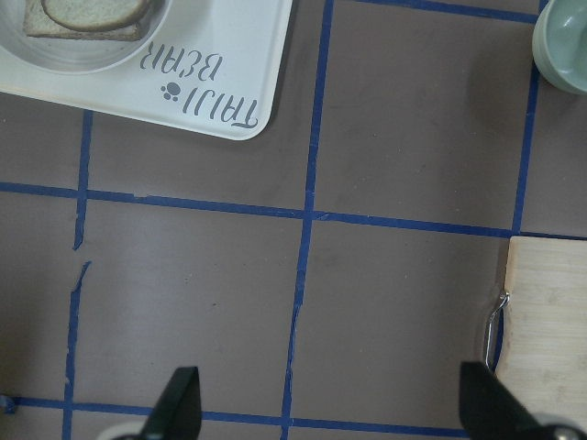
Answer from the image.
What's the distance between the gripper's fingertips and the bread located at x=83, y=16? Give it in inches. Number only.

16.2

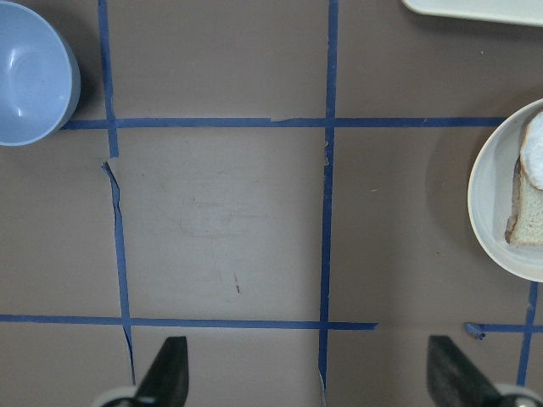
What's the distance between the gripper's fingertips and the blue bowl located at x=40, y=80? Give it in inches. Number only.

16.4

